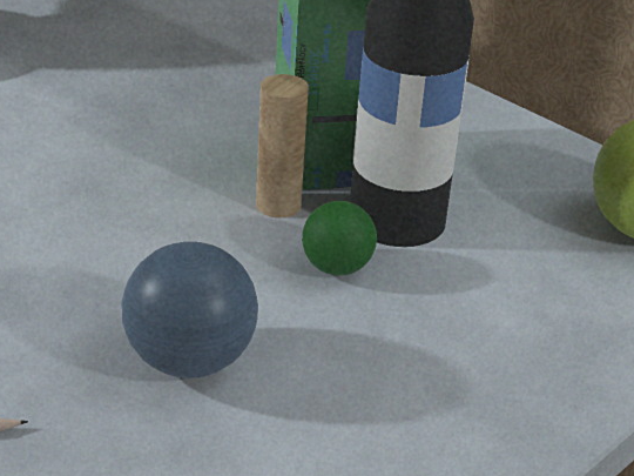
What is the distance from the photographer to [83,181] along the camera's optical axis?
32.34 inches

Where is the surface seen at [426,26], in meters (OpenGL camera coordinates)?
(0.059, 0.113, -0.702)

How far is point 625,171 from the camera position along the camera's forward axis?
766mm

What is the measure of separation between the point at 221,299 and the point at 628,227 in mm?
273

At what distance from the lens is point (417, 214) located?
2.530 ft

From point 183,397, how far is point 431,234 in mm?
201

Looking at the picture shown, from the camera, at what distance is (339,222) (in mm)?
730

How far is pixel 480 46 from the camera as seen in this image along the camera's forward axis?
1.176 meters

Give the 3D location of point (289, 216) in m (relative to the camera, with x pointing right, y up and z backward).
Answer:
(-0.017, 0.013, -0.803)

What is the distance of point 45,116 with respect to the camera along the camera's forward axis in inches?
34.78

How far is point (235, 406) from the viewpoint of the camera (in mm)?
662

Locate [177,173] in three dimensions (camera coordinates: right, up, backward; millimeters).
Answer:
(-89, 41, -836)

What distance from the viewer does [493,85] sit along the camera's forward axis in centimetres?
118.3

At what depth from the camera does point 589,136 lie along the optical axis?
3.706 feet

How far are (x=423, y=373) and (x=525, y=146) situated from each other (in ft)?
0.829

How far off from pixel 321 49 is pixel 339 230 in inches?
4.55
